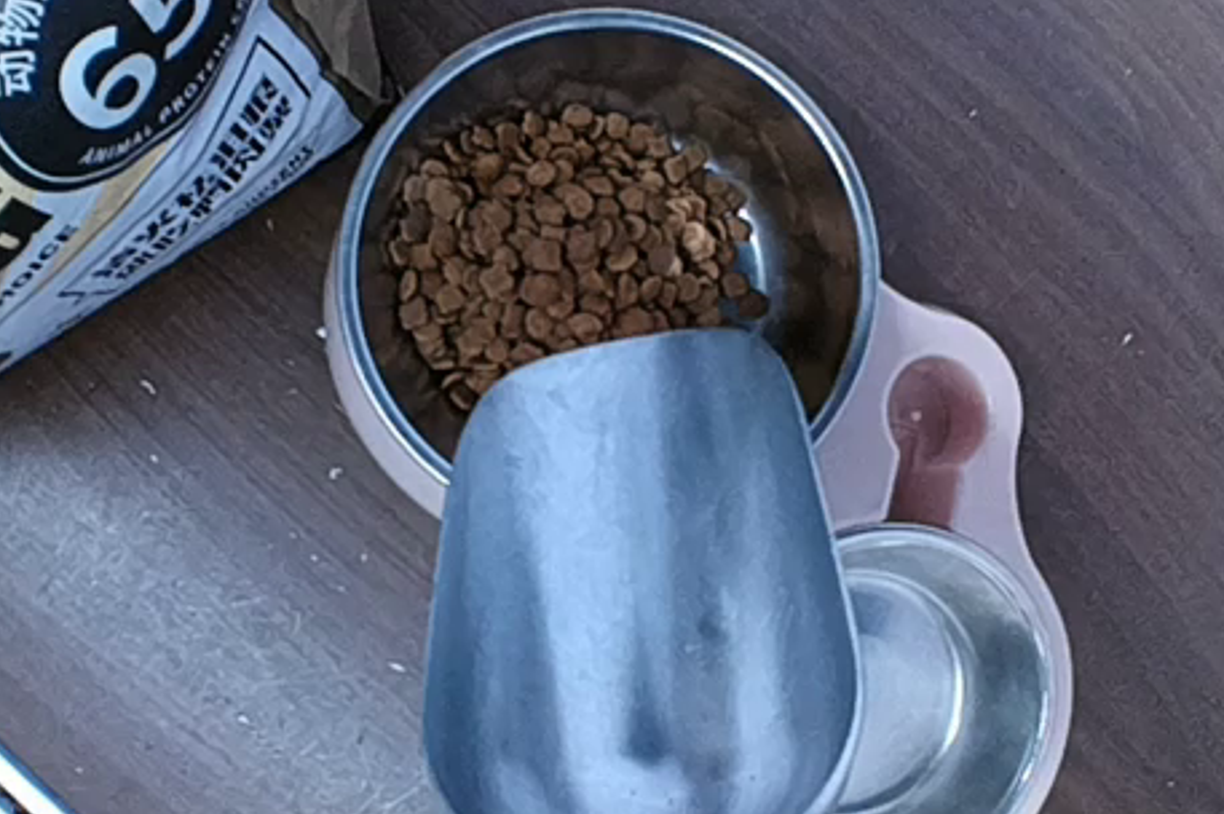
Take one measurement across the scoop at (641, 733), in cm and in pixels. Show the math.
Actual size ≈ 5.5 cm
Edge pixels: (435, 781), (858, 683)
Apparent size = √((858 - 435)² + (781 - 683)²) = 434 px
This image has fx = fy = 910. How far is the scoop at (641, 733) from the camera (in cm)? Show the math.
Distance = focal length · actual size / apparent size = 910 · 5.5 / 434 = 11.5 cm
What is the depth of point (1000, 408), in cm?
25.4
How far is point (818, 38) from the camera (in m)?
0.299
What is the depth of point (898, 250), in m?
0.303
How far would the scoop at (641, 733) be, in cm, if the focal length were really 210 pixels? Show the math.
Distance = focal length · actual size / apparent size = 210 · 5.5 / 434 = 2.7 cm
